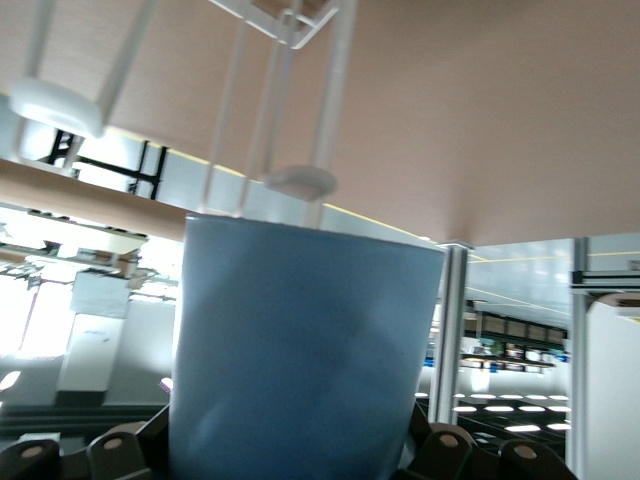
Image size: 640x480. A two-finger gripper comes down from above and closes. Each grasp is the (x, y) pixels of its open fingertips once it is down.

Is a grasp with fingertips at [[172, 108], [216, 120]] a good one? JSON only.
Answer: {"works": false, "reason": "finger_hits_object"}

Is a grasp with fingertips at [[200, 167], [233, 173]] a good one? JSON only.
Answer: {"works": false, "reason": "off_balance"}

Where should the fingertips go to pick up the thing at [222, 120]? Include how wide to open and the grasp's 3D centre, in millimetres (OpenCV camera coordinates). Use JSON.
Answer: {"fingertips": [[206, 120], [235, 129]], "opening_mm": 30, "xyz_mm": [-108, -127, 411]}

